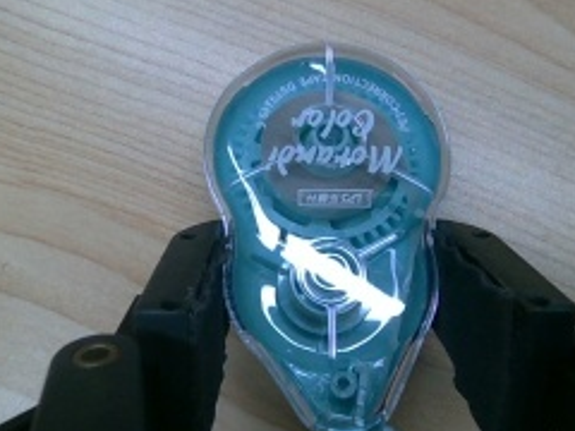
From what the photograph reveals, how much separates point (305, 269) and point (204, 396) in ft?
0.09

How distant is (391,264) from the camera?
3.45 inches

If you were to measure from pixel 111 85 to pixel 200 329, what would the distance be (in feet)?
0.28

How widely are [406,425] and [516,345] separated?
2.12 inches

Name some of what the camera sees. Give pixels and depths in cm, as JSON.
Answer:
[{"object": "teal correction-tape dispenser", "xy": [322, 233], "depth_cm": 8.8}]

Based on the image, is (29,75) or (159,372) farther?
(29,75)

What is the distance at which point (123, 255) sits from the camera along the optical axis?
123mm

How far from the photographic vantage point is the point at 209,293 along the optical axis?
0.256 feet

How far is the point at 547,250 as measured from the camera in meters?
0.12

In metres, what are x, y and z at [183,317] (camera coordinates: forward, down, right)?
(0.069, 0.014, -0.014)

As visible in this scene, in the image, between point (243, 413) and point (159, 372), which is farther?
point (243, 413)

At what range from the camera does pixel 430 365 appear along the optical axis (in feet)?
0.39

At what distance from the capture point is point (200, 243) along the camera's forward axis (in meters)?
0.09

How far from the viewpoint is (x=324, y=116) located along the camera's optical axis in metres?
0.09

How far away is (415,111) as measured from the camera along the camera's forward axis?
3.72 inches

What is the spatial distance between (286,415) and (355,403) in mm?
41

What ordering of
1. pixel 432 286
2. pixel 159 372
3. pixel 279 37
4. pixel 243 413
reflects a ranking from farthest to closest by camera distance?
pixel 279 37, pixel 243 413, pixel 432 286, pixel 159 372

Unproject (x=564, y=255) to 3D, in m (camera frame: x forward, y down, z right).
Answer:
(0.124, 0.010, 0.066)
